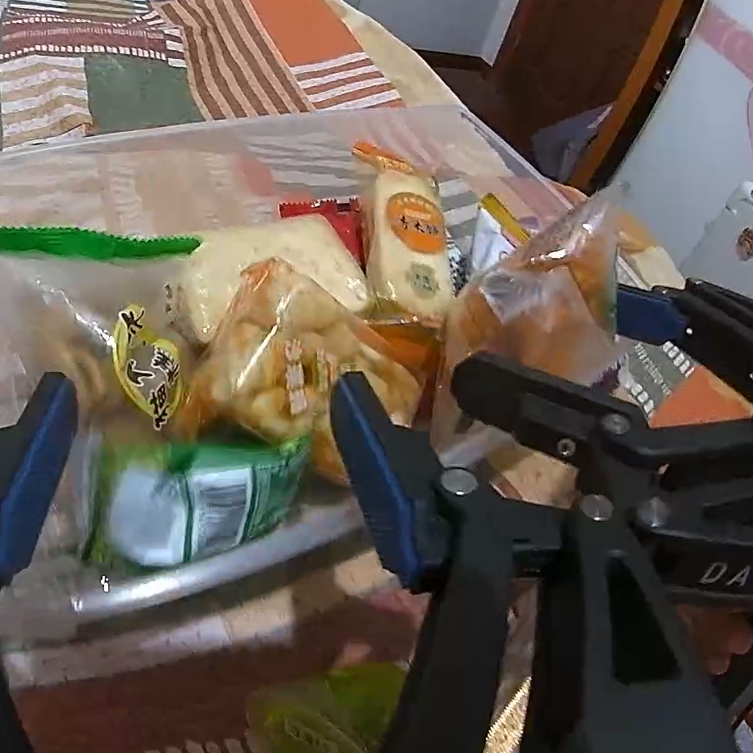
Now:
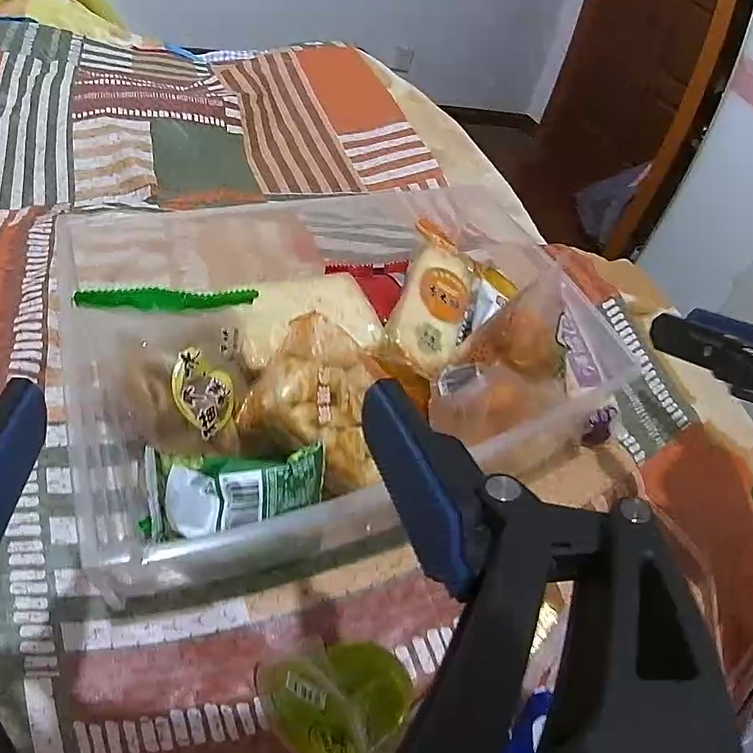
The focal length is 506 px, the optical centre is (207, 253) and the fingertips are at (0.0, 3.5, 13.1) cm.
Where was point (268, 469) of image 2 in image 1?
[259, 465]
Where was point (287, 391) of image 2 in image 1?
[244, 377]
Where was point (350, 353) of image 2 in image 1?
[324, 310]
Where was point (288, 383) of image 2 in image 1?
[244, 364]
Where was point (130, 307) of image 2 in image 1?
[43, 253]
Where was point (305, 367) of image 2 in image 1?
[266, 339]
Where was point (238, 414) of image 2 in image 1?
[186, 401]
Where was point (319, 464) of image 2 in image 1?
[304, 460]
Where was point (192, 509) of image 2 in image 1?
[149, 526]
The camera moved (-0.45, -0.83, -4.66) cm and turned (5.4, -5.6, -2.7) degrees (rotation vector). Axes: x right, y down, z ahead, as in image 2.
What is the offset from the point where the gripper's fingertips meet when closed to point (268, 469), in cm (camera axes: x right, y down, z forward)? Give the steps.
Same point in image 1: (259, 465)
Lens distortion: too large to triangulate
Depth by eye ~ 16.1 cm
Right of the camera ~ 2.1 cm
Down from the camera ~ 7.4 cm
From the fingertips = (right, down, depth) - fingertips = (2.1, 7.4, 16.1) - (0.0, 3.5, 13.1) = (2.1, 3.9, 3.0) cm
Between the fingers? no
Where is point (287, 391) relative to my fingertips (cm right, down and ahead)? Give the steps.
Same point in image 1: (244, 377)
Lens distortion: too large to triangulate
Depth by eye ~ 17.4 cm
Right of the camera ~ 2.8 cm
Down from the camera ~ 4.9 cm
From the fingertips = (right, down, depth) - fingertips = (2.8, 4.9, 17.4) - (0.0, 3.5, 13.1) = (2.8, 1.4, 4.3) cm
Between the fingers? no
